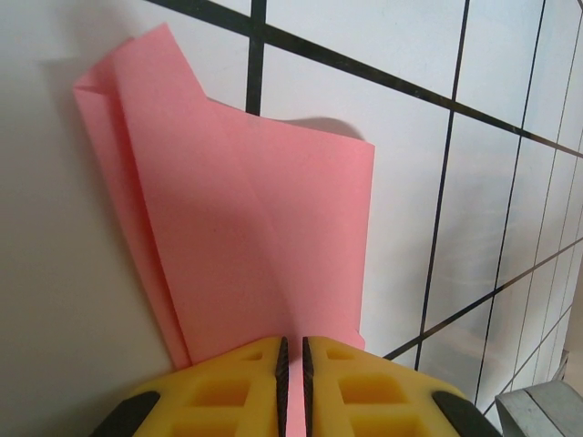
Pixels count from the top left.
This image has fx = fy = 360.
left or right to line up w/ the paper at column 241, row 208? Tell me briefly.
Left, as far as I can tell.
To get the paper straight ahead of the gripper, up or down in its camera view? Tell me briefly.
Up, in the camera frame.
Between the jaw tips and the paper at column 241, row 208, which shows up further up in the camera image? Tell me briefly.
In the camera image, the paper at column 241, row 208 appears further up.
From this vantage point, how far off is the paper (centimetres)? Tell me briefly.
Maybe 7.7 cm.
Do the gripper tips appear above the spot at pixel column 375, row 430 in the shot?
Yes.
